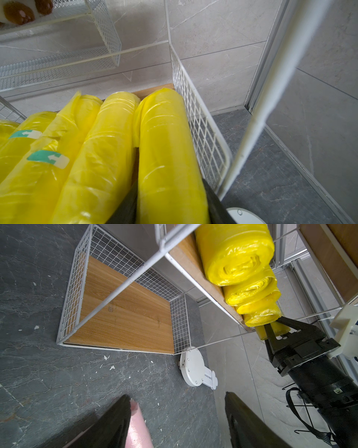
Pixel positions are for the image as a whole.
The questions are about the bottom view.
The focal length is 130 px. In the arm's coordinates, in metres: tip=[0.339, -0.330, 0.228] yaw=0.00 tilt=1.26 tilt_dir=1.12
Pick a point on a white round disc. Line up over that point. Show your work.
White round disc: pixel (192, 367)
Where the gripper would land: (75, 409)
Offset right in the image: about 0.273 m
Offset up in the image: about 0.118 m
Image right, in the arm's axes = (cos(yaw), sin(yaw)) = (cos(0.00), sin(0.00)) = (1.000, 0.000)
Image up, in the arm's axes = (-sin(yaw), cos(yaw)) = (0.000, 1.000)
Move = offset right * image right + offset up * image up = 0.273 * (1.000, 0.000) + 0.118 * (0.000, 1.000) = (0.273, 0.118) m
Goal = tip + move = (0.339, -0.330) + (0.273, 0.118) = (0.612, -0.212) m
Distance to move = sqrt(0.273^2 + 0.118^2) = 0.297 m
Already lined up (within 0.02 m)? 0.297 >= 0.02, so no
